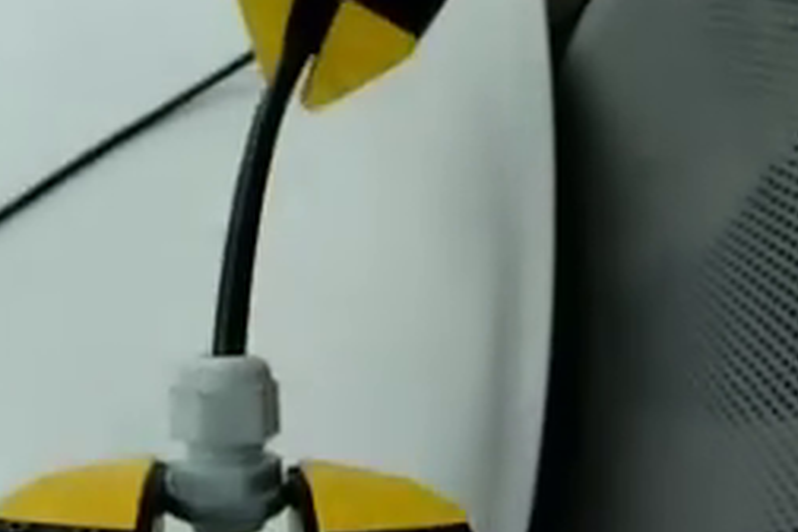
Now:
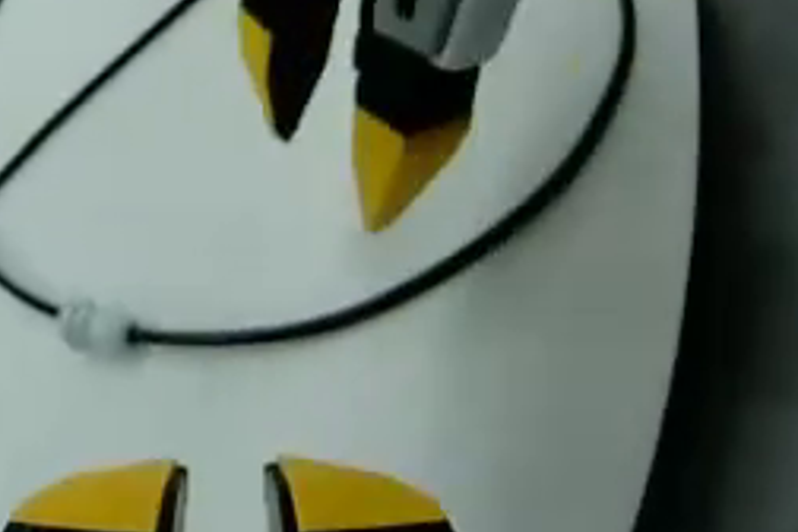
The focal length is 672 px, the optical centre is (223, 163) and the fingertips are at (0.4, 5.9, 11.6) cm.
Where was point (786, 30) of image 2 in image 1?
[668, 52]
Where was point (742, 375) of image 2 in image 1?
[623, 400]
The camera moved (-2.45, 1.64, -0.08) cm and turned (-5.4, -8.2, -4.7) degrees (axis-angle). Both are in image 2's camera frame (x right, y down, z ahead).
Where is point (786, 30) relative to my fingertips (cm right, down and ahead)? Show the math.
In image 1: (668, 52)
Lens distortion: too large to triangulate
Depth by eye ~ 19.3 cm
Right of the camera ~ 22.4 cm
Down from the camera ~ -5.3 cm
From the fingertips = (right, down, depth) - fingertips = (22.4, -5.3, 19.3) - (0.4, 5.9, 11.6) = (22.0, -11.2, 7.7) cm
Between the fingers? no
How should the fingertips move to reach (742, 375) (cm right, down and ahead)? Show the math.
In image 1: (623, 400)
Lens distortion: too large to triangulate
Depth by eye ~ 16.6 cm
Right of the camera ~ 17.3 cm
Down from the camera ~ 7.1 cm
From the fingertips = (right, down, depth) - fingertips = (17.3, 7.1, 16.6) - (0.4, 5.9, 11.6) = (16.9, 1.2, 5.0) cm
Between the fingers? no
